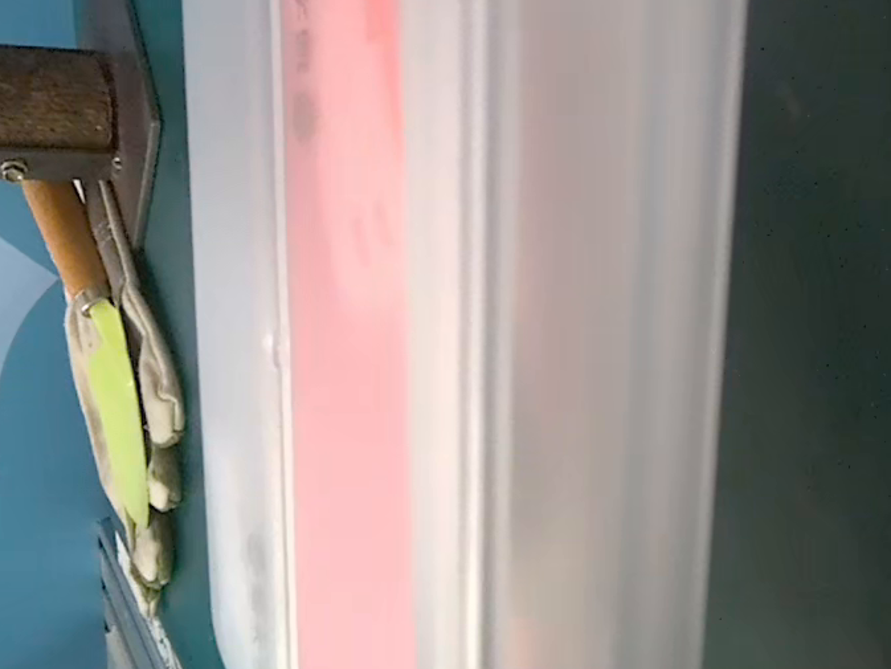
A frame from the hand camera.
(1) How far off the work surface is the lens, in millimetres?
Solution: 85mm
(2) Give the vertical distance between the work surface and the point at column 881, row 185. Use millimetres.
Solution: 0mm
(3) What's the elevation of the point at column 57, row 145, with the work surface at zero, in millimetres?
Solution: 28mm
